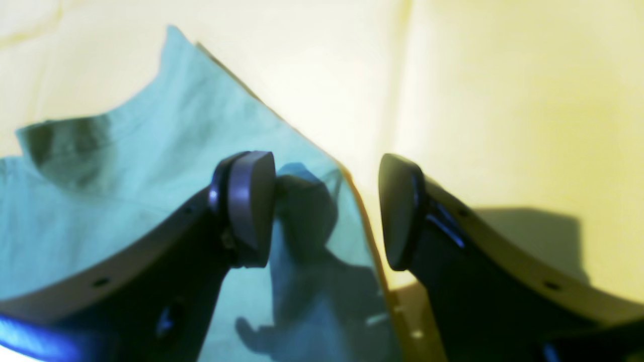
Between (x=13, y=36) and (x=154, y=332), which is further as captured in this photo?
(x=13, y=36)

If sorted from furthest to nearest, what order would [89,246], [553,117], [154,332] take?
[89,246]
[553,117]
[154,332]

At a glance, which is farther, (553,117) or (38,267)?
(38,267)

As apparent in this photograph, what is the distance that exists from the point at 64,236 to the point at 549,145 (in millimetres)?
267

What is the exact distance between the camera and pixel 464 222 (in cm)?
7.2

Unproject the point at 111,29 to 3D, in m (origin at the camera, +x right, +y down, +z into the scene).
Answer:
(-0.140, -0.101, 0.181)

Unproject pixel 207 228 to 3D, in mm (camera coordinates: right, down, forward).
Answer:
(-33, 14, 80)

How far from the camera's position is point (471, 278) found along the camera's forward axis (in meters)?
0.07

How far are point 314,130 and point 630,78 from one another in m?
0.14

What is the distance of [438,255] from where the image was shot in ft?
0.26

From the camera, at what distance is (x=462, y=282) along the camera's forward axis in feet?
0.23

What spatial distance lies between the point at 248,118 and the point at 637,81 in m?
0.18

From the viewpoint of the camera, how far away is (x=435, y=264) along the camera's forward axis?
0.261ft

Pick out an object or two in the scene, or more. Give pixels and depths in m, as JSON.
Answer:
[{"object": "T-shirt", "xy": [125, 165], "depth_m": 0.169}]

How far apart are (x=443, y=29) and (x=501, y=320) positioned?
132 millimetres

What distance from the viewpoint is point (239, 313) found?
0.14 meters

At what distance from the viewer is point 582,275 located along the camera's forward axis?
0.11 metres

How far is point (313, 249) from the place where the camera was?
135 millimetres
